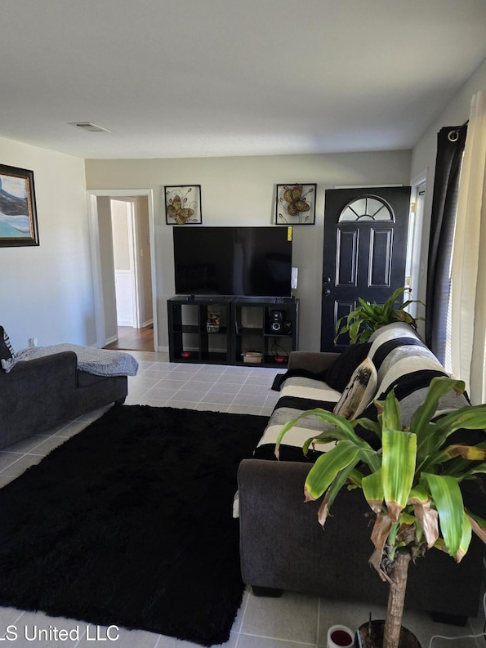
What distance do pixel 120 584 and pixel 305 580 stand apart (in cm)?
80

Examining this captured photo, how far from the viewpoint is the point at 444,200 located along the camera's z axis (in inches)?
104

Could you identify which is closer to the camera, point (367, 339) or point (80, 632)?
point (80, 632)

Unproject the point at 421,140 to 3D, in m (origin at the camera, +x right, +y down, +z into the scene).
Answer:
(1.75, -1.80, 4.40)

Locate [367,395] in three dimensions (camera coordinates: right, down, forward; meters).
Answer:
(0.66, 0.38, 2.39)

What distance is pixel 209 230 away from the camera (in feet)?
17.4

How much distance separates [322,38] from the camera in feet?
7.05

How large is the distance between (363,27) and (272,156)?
10.9ft

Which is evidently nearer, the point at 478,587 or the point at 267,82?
the point at 478,587

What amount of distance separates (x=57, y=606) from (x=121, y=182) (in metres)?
4.91

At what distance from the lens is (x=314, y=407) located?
278 centimetres

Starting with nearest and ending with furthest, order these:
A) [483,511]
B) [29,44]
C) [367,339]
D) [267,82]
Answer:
[483,511] → [29,44] → [267,82] → [367,339]

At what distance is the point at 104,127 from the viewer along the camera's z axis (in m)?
3.91

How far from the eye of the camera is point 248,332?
213 inches

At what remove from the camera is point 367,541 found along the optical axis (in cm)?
172

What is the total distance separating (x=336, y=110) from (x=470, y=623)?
10.6 ft

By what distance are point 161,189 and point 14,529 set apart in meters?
4.27

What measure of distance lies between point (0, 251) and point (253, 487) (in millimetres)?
3811

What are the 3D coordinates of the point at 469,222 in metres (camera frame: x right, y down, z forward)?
(1.08, -0.48, 2.15)

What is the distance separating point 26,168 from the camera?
467 centimetres

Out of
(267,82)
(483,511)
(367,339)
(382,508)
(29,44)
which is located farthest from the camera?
(367,339)

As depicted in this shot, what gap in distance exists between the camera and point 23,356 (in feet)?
12.2

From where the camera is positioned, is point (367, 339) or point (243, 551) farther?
point (367, 339)
